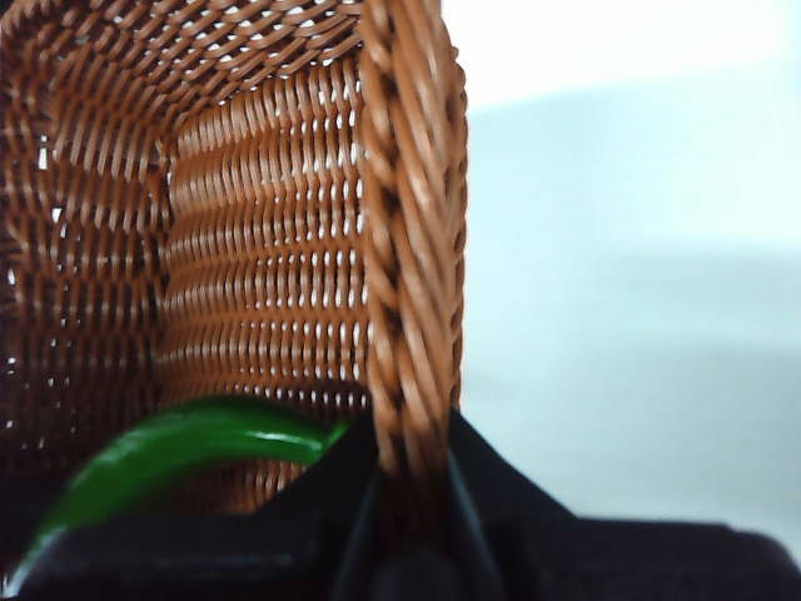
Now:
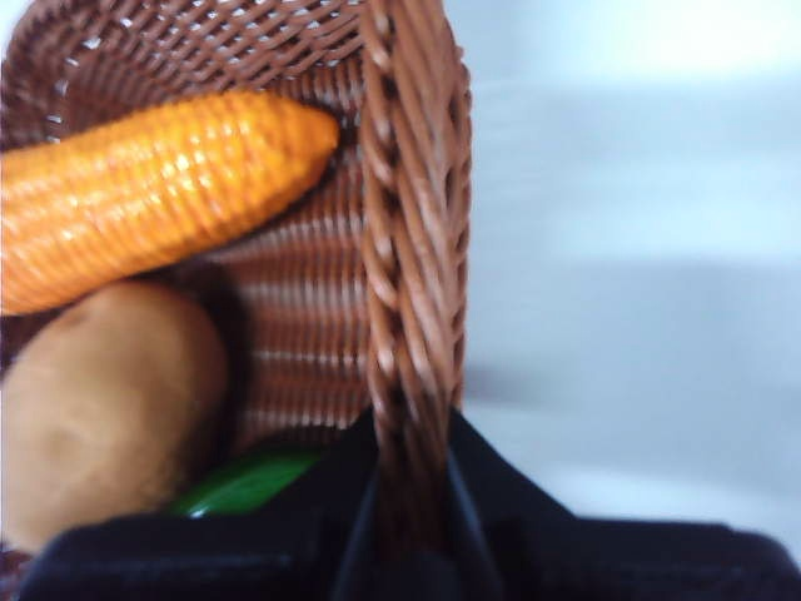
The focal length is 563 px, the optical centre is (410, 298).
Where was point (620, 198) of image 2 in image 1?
[654, 289]
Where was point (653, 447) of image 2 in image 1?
[662, 459]
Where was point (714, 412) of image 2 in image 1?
[706, 438]
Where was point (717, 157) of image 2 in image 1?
[722, 270]
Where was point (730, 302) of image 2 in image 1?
[723, 365]
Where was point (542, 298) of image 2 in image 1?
[593, 349]
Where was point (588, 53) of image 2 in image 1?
[642, 193]
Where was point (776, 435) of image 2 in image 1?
[748, 458]
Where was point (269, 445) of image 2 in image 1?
hidden
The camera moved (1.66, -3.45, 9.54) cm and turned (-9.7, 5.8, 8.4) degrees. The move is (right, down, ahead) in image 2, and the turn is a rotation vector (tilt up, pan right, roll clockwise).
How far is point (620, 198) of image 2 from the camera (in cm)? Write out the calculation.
In image 1: (654, 289)
Lens distortion: small
Corrected for the turn = (654, 289) rotated by (9.7, -5.8, -8.4) degrees = (583, 164)
Parallax in x = 583 − 620 = -37 px
Pixels from centre = 583 − 410 = 173 px
Depth = (focal length × move right − pixels from centre × move ahead) ÷ parallax = (563 × 1.66 − 173 × 9.54) ÷ (-37) = (934.58 − 1650.42) ÷ (-37) = -715.84 ÷ (-37) = 19.3 cm
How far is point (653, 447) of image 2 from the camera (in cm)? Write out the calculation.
In image 1: (662, 459)
Lens distortion: small
Corrected for the turn = (662, 459) rotated by (9.7, -5.8, -8.4) degrees = (603, 324)
Parallax in y = 324 − 447 = -123 px
Pixels from centre = 324 − 298 = 26 px
Depth = (focal length × move down − pixels from centre × move ahead) ÷ parallax = (563 × (-3.45) − 26 × 9.54) ÷ (-123) = (-1942.35 − 248.04) ÷ (-123) = -2190.39 ÷ (-123) = 17.8 cm
